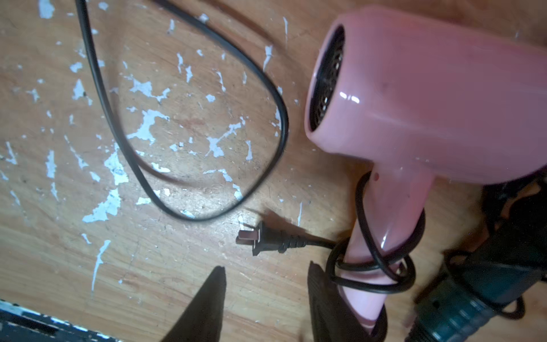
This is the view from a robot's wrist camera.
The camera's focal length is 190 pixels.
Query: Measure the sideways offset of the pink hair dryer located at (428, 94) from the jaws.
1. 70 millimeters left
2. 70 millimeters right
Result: 2. 70 millimeters right
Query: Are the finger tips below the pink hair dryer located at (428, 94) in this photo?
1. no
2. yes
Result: 2. yes
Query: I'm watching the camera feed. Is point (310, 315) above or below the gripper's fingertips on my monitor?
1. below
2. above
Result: 1. below
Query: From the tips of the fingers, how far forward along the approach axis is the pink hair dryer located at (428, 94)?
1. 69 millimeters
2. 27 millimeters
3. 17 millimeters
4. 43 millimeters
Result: 2. 27 millimeters
